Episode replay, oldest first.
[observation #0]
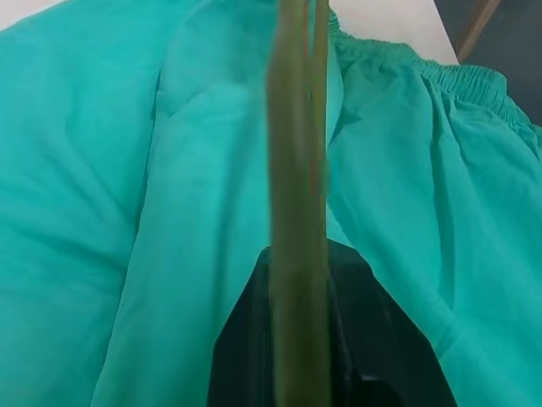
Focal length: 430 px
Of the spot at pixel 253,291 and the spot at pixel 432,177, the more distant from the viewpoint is the spot at pixel 432,177.
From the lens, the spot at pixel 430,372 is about 2.4 inches away.
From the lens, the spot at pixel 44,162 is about 7.0 inches away.
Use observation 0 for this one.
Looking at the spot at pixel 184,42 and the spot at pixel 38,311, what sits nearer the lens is the spot at pixel 38,311.
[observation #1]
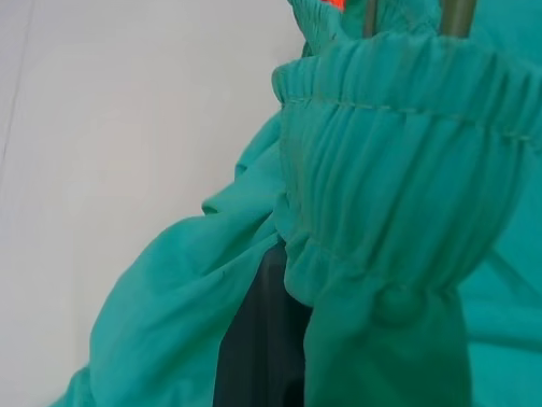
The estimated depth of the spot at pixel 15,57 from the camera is 14.8 inches.
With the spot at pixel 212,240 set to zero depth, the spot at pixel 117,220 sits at 4.3 inches.
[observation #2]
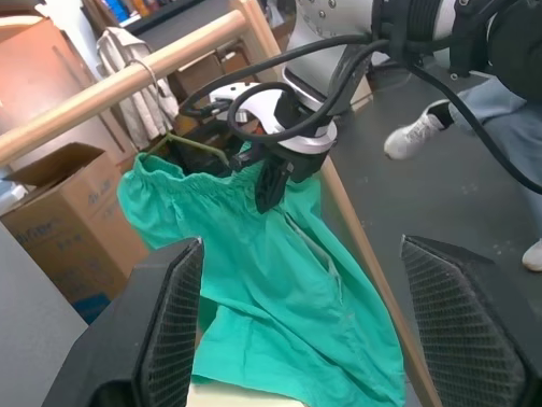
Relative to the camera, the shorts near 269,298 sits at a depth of 16.4 inches.
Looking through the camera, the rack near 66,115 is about 16.7 inches away.
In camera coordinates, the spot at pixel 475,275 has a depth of 3.0 inches.
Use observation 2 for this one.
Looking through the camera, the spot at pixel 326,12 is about 11.6 inches away.
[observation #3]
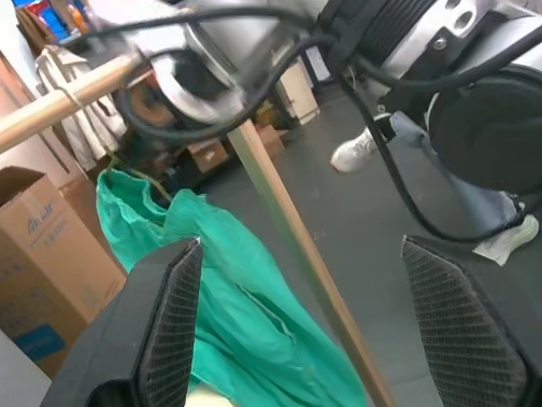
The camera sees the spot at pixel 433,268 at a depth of 3.5 inches.
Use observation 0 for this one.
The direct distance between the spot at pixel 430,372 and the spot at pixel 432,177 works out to 6.5 inches.
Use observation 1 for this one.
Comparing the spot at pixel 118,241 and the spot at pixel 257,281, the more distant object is the spot at pixel 118,241.
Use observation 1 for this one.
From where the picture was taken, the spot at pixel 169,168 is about 9.0 inches away.
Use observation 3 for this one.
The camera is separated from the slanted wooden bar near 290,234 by 23.2 inches.
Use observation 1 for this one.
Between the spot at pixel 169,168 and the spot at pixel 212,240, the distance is 4.9 inches.
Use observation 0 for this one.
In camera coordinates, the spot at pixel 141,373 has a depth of 4.6 inches.
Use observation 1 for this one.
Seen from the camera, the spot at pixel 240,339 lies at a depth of 2.6 inches.
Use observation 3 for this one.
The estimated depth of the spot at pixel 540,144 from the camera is 8.3 inches.
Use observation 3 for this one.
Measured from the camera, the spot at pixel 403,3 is 8.5 inches away.
